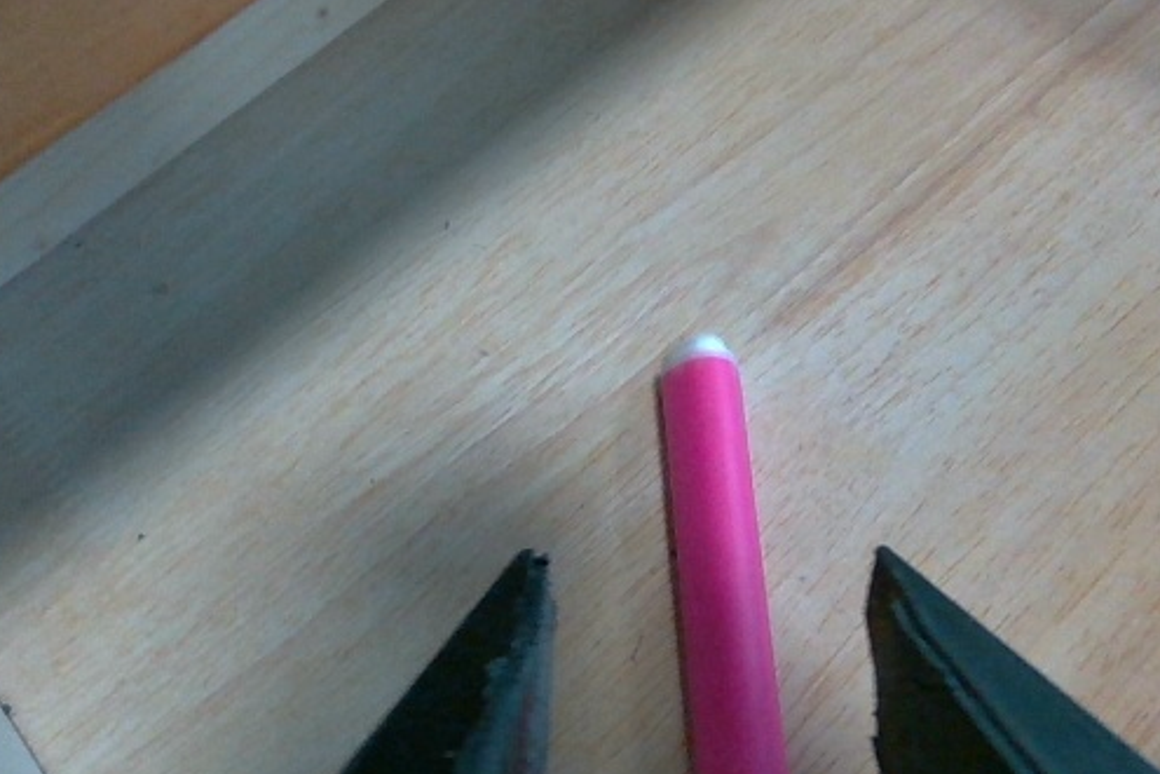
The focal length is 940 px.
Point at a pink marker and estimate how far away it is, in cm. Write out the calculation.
Location: (739, 763)
Opposite edges: (685, 653), (771, 643)
Size in pixels = √((771 − 685)² + (653 − 643)²) = 87 px
Physical size ≈ 1.5 cm
Depth = focal length × physical size ÷ size in pixels = 940 × 1.5 ÷ 87 = 16.2 cm
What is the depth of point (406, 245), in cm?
20.8
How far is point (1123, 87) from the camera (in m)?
0.211
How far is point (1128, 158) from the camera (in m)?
0.204
